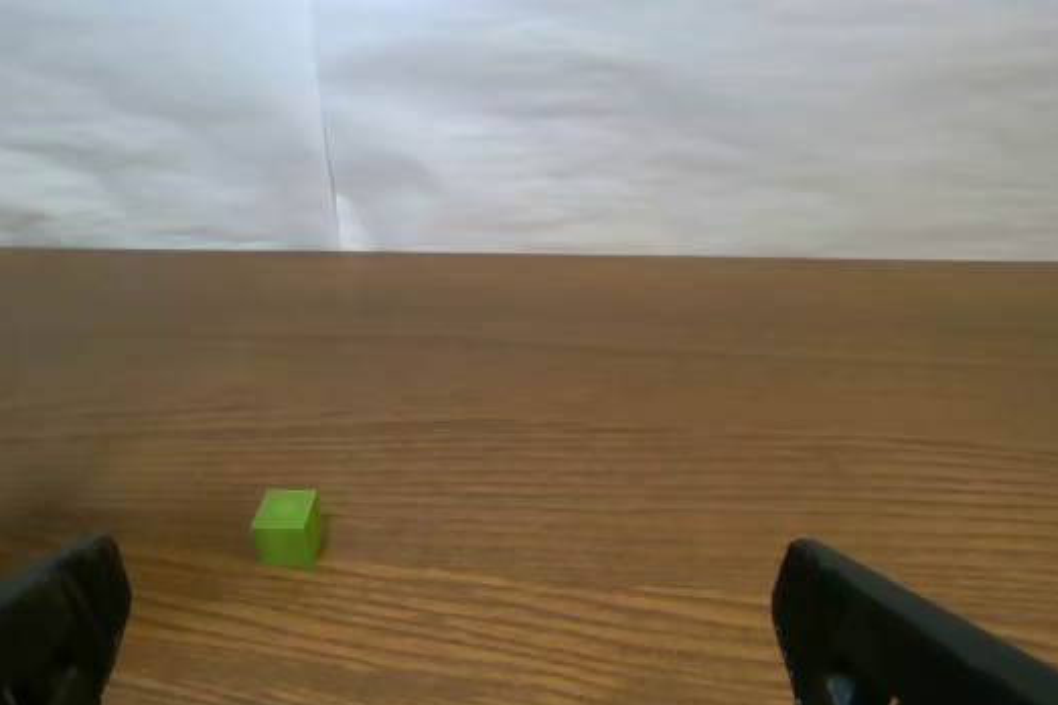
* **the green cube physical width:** 3 cm
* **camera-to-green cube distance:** 32 cm
